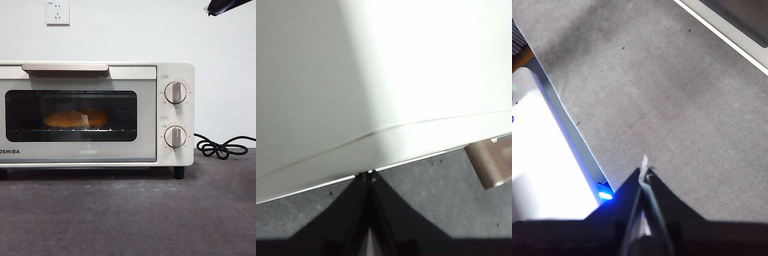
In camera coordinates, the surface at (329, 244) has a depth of 6.4 centimetres.
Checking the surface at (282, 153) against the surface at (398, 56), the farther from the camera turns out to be the surface at (282, 153).
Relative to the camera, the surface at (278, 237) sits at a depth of 27.9 centimetres.
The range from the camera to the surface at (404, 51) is 13.2 centimetres.
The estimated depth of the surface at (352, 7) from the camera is 12.2 centimetres.
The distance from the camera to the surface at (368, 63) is 12.1 centimetres.
